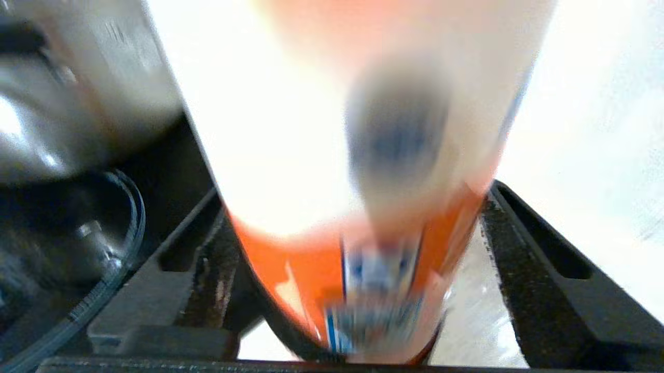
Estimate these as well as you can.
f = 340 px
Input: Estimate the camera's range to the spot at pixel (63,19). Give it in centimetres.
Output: 19.2 cm.
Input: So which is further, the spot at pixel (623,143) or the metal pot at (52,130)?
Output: The metal pot at (52,130).
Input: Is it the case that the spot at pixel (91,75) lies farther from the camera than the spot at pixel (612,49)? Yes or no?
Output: Yes.
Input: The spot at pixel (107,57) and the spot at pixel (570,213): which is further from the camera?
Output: The spot at pixel (107,57).
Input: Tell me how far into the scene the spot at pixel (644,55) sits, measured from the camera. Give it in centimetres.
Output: 14.0 cm.
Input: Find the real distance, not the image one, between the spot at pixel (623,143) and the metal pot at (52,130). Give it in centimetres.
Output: 33.8 cm.
